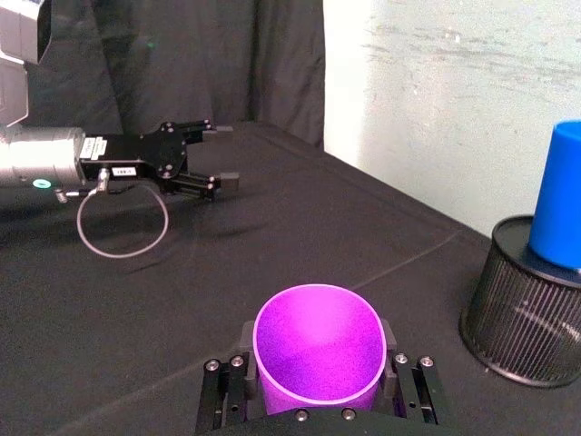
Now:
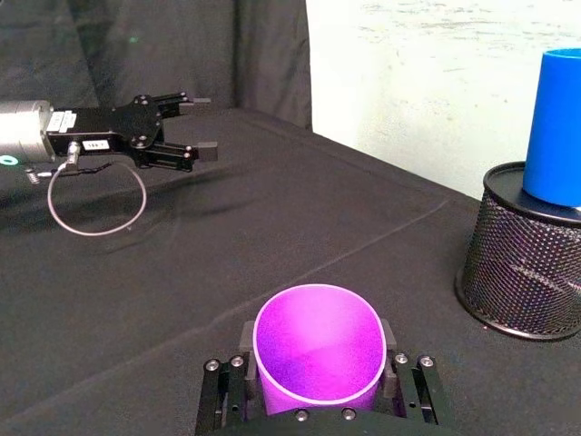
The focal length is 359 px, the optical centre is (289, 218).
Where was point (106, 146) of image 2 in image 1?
[133, 173]
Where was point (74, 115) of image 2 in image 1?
[105, 142]
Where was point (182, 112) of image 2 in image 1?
[205, 138]
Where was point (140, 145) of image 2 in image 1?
[166, 175]
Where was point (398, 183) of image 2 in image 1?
[407, 213]
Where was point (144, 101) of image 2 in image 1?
[170, 128]
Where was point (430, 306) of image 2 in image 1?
[435, 345]
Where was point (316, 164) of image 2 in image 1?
[328, 188]
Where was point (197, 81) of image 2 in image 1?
[214, 94]
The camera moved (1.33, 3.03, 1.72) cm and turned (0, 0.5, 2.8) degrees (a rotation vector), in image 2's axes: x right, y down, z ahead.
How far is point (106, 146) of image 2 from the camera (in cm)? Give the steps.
Match in image 1: (133, 173)
Lens distortion: small
Without the rotation = (133, 173) rotated by (0, -0.5, -2.8) degrees = (127, 181)
Shift in y = 181 - 146 = 35 px
Pixels from centre = 181 - 218 = -37 px
Depth = (focal length · move down - pixels from centre · move ahead) / shift = (359 · 3.03 - (-37) · 1.72) / 35 = (1087.77 - (-63.64)) / 35 = 1151.41 / 35 = 32.9 cm
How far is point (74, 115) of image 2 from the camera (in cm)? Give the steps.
Match in image 1: (105, 142)
Lens distortion: small
Without the rotation = (105, 142) rotated by (0, -0.5, -2.8) degrees = (98, 151)
Shift in y = 151 - 115 = 36 px
Pixels from centre = 151 - 218 = -67 px
Depth = (focal length · move down - pixels from centre · move ahead) / shift = (359 · 3.03 - (-67) · 1.72) / 36 = (1087.77 - (-115.24)) / 36 = 1203.01 / 36 = 33.4 cm
